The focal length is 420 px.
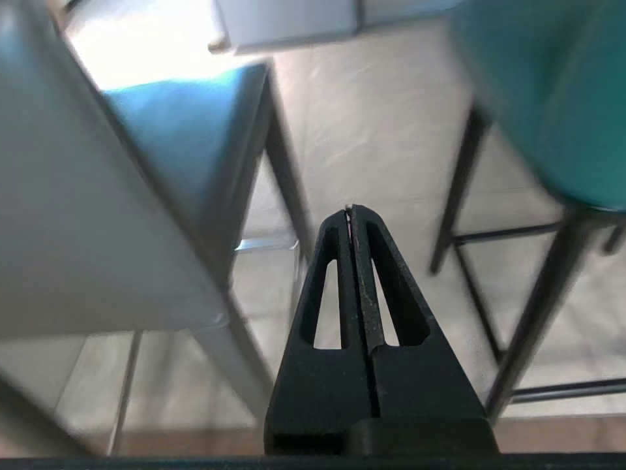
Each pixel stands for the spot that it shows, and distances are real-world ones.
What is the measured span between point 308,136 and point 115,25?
1.698 m

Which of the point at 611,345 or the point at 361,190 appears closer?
the point at 611,345

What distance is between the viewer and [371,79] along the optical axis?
1.587 metres

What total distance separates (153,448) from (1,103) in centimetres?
79.1

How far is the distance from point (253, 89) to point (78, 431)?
788 millimetres

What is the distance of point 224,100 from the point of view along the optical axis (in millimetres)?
512

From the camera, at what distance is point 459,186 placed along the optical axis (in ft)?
2.493

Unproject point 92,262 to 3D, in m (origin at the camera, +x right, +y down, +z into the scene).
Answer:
(-0.156, 0.019, 0.296)

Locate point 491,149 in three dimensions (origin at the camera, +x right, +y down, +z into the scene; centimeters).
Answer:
(52.8, -25.3, 124.1)

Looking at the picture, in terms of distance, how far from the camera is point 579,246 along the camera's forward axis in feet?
1.406

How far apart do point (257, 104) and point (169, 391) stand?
2.163 feet

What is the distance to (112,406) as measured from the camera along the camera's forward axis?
880 mm

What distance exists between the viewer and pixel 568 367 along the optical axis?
790mm

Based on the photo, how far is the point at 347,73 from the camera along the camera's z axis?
1.642 m

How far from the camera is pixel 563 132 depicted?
0.333 metres

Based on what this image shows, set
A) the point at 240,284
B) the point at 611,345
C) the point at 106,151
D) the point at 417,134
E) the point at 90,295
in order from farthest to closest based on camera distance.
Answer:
the point at 417,134, the point at 240,284, the point at 611,345, the point at 90,295, the point at 106,151

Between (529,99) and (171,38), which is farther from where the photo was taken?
(171,38)
